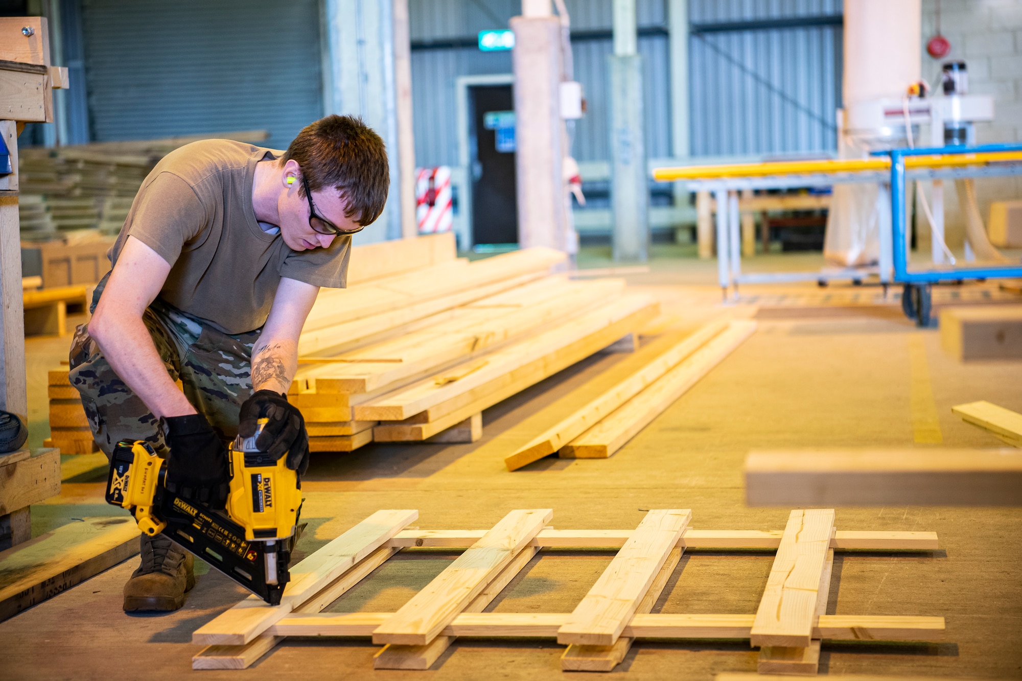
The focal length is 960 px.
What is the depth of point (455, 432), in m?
4.26
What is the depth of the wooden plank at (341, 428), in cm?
361.9
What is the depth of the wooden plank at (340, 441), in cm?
364.1
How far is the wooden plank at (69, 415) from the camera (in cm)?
410.2
